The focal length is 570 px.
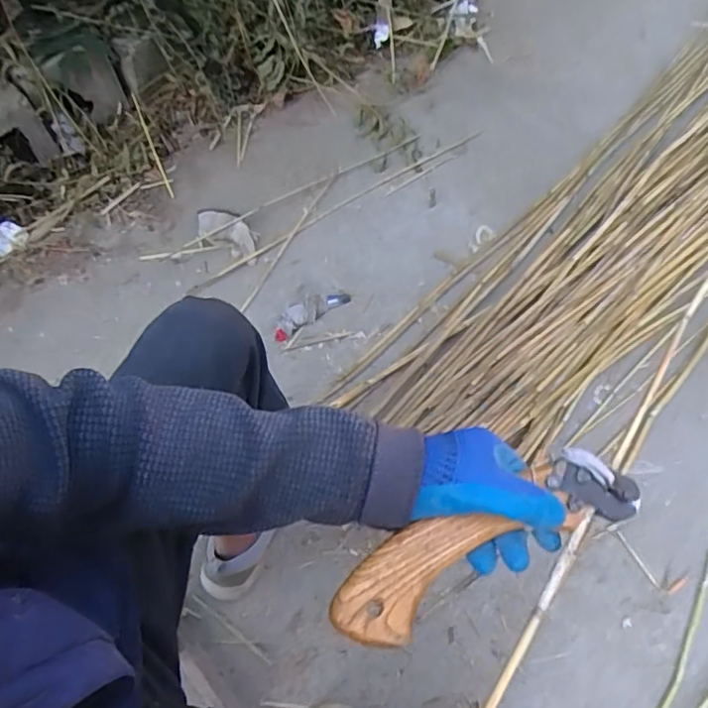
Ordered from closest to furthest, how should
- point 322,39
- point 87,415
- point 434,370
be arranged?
point 87,415 < point 434,370 < point 322,39

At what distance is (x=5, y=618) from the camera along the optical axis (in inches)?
9.88

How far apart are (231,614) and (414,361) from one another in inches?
19.39

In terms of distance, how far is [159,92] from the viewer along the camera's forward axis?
1.331 metres

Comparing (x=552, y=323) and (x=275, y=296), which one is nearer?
(x=552, y=323)

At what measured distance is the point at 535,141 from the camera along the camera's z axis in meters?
1.273

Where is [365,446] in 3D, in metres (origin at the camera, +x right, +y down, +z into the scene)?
(0.007, 0.059, 0.365)

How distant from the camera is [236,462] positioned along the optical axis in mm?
367

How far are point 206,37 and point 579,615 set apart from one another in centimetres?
135.4

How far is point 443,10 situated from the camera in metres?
1.453

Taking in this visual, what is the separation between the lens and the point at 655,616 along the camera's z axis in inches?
32.54

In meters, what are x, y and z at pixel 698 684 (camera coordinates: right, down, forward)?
(0.472, 0.453, 0.781)

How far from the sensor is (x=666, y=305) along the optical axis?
3.376ft

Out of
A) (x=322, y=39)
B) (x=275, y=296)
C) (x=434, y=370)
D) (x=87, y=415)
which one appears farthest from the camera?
(x=322, y=39)

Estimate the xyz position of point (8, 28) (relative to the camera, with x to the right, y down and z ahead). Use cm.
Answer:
(-68.5, -64.5, 113.1)

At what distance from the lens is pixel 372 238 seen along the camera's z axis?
119.2cm

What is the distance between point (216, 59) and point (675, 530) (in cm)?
128.0

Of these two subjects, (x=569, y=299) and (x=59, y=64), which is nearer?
(x=569, y=299)

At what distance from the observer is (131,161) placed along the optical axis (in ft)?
4.082

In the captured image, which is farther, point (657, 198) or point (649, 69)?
point (649, 69)

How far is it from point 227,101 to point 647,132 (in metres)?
0.955

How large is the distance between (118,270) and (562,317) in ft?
2.803

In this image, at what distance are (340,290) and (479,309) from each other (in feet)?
0.892
